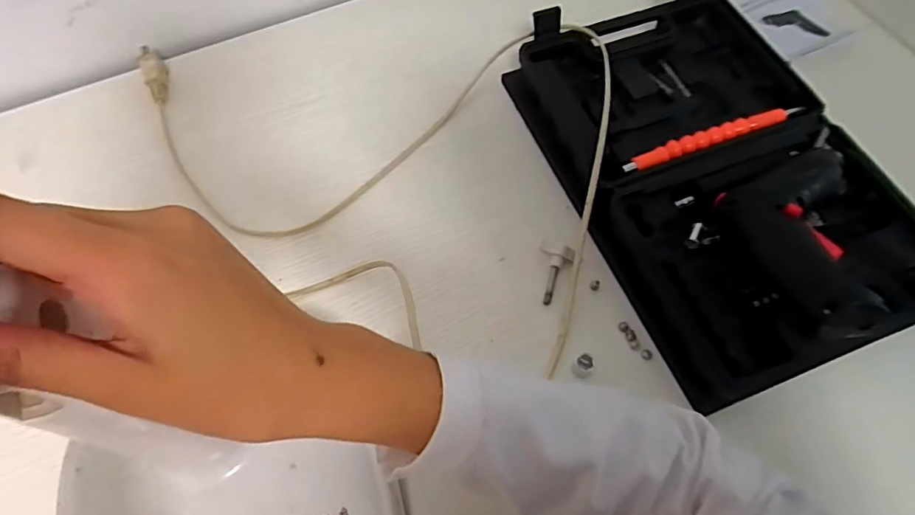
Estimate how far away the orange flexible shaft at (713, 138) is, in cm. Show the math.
Endpoints: (623, 168), (800, 107)
True size: about 15.6 cm
Apparent size = sqrt((800 - 623)^2 + (168 - 107)^2) = 187 px
Focal length: about 530 px
Distance = focal length * true size / apparent size = 530 * 15.6 / 187 = 44.2 cm
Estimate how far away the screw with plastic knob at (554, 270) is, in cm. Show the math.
Endpoints: (545, 243), (547, 305)
True size: about 4.8 cm
Apparent size = sqrt((547 - 545)^2 + (305 - 243)^2) = 62 px
Distance = focal length * true size / apparent size = 530 * 4.8 / 62 = 41.0 cm
